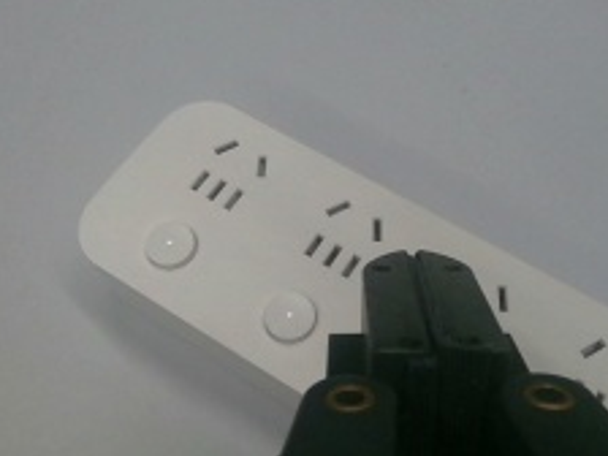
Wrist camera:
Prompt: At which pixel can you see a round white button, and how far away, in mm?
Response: (291, 313), 163 millimeters

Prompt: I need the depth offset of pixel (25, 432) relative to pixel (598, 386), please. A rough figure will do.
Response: From the viewpoint, pixel (25, 432) is farther than pixel (598, 386) by approximately 33 millimeters.

